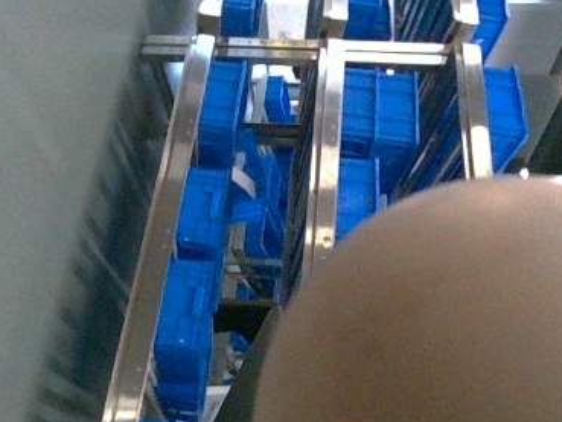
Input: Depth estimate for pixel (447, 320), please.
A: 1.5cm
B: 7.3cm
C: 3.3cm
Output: B
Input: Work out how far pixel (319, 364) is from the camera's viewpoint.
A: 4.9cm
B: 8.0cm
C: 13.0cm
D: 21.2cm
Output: B
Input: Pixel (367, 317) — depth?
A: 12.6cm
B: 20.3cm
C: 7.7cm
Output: C
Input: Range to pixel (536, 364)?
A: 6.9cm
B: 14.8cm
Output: A
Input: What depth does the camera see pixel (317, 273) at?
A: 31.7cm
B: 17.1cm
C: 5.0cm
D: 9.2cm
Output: D
